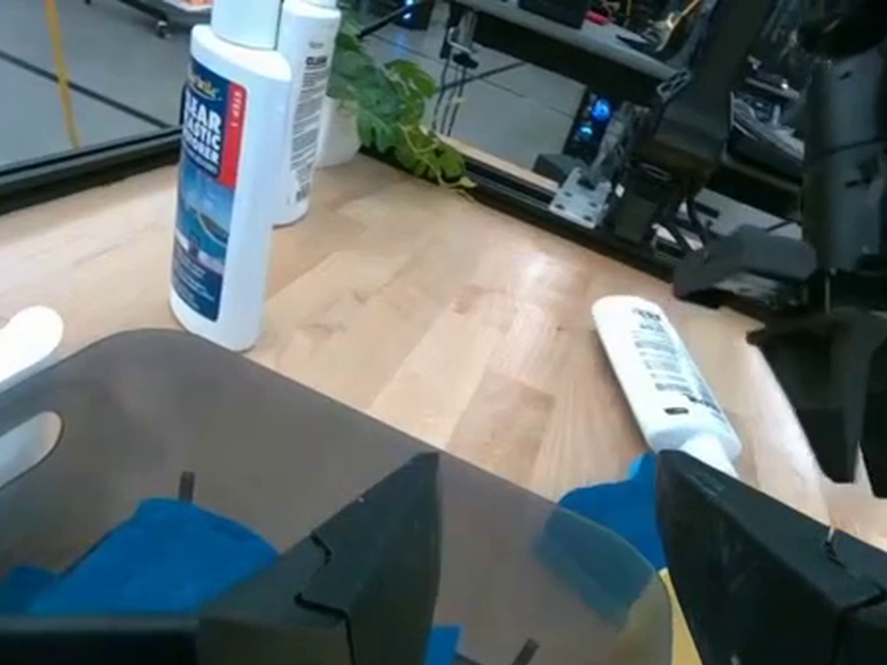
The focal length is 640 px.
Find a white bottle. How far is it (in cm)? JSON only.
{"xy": [235, 126], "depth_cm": 27.9}
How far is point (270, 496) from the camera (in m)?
0.23
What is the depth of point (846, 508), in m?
0.41
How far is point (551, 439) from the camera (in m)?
0.37
